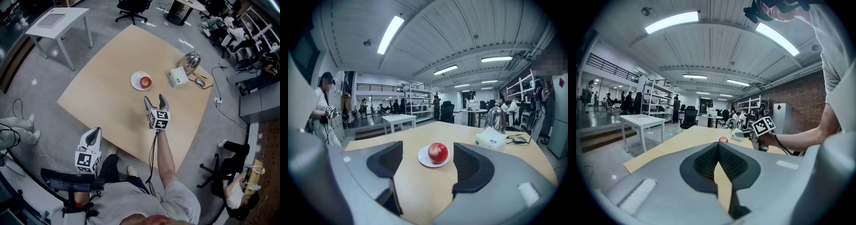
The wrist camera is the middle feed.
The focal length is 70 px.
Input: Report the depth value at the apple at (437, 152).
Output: 20.9 cm
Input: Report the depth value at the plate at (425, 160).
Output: 24.0 cm
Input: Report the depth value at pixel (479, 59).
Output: 194.0 cm
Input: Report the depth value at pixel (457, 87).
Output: 463.0 cm
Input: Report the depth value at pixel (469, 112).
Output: 212.0 cm
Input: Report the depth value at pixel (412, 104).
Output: 345.1 cm
